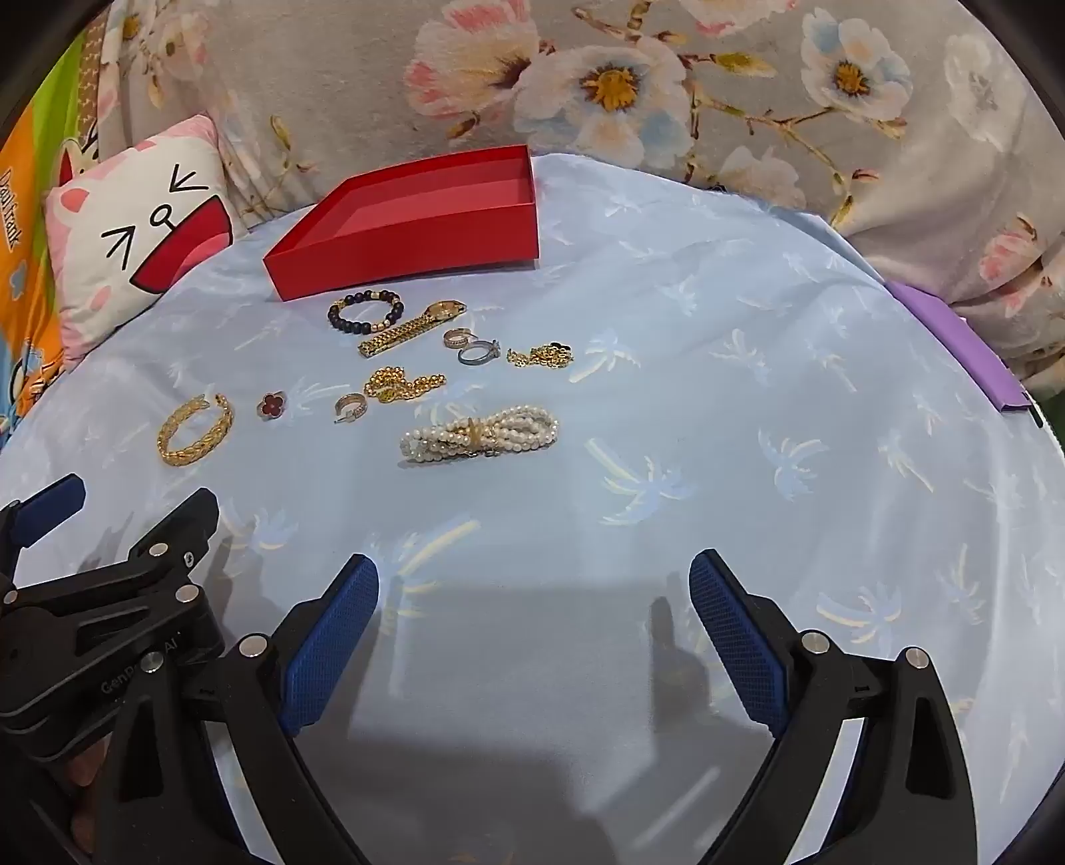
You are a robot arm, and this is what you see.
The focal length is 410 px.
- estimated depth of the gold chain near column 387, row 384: 217 mm
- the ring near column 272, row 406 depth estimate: 207 mm
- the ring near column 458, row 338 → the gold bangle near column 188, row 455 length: 186 mm
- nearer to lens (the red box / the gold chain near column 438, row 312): the gold chain
